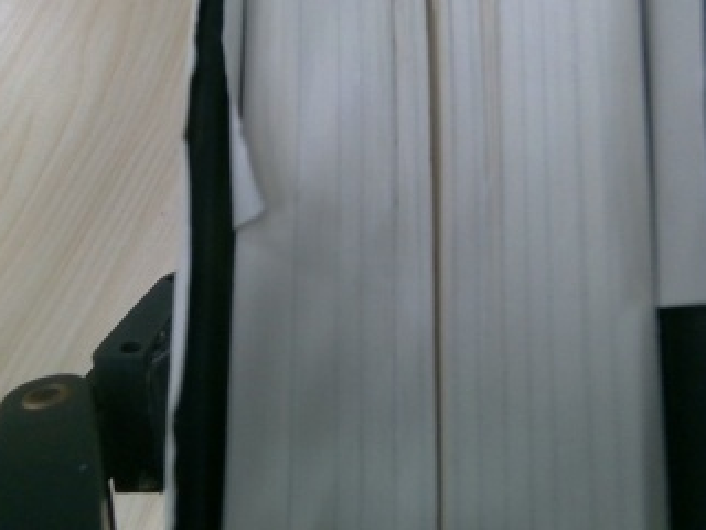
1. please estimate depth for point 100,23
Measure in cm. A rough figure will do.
27
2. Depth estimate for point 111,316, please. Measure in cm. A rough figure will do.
24
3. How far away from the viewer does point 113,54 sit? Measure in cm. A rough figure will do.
26
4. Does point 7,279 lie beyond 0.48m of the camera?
No
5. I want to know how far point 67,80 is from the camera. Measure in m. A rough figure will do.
0.26
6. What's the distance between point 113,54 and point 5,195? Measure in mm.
100
